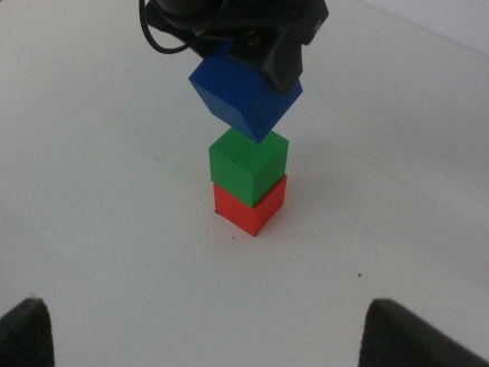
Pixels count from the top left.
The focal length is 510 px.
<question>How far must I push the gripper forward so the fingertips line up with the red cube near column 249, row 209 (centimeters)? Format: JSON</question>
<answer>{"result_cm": 33.5}</answer>
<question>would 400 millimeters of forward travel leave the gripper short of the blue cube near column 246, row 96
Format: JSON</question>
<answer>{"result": false}</answer>
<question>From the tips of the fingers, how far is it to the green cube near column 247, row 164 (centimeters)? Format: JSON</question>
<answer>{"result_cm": 31.8}</answer>
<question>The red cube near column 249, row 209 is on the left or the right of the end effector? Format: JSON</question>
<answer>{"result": "right"}</answer>
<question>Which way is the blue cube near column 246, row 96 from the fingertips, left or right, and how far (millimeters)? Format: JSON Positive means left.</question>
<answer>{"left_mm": -35}</answer>
